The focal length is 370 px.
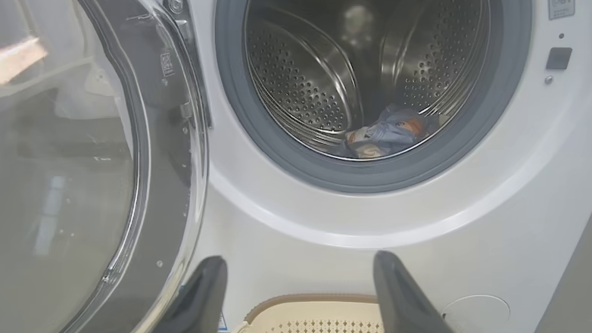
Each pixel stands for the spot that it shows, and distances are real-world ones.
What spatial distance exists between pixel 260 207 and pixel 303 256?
0.303 feet

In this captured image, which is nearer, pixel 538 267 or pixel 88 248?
pixel 88 248

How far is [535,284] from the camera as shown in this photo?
502 mm

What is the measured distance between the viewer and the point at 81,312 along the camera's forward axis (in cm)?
28.2

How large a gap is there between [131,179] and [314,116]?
481mm

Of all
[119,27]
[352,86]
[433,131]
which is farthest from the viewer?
[352,86]

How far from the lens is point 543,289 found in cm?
50.4

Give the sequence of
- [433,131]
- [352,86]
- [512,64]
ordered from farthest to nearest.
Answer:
[352,86] > [433,131] > [512,64]

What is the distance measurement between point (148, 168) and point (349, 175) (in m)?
0.243

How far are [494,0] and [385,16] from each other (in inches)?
11.74

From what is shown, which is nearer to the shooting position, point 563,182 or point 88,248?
point 88,248

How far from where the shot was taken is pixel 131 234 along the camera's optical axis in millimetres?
329

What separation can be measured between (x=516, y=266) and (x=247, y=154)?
15.47 inches

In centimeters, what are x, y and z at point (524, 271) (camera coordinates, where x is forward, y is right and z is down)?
(49.3, 31.4, 14.5)

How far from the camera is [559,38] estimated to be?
0.375m

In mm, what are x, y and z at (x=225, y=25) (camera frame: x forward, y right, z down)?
(399, -73, -144)

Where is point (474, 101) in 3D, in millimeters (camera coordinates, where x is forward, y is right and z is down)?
(428, 204, -74)

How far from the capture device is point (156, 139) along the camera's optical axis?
31.9 cm

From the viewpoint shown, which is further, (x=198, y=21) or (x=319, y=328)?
(x=319, y=328)

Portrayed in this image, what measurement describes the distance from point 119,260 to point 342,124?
533mm

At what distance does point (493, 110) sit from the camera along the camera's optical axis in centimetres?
41.5

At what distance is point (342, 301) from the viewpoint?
0.524 m

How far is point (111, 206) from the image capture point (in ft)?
1.078
